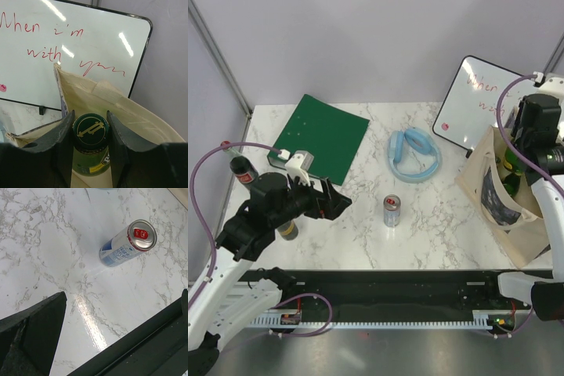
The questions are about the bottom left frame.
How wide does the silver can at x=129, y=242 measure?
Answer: 5.0cm
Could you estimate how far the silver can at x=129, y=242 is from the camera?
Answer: 31.2cm
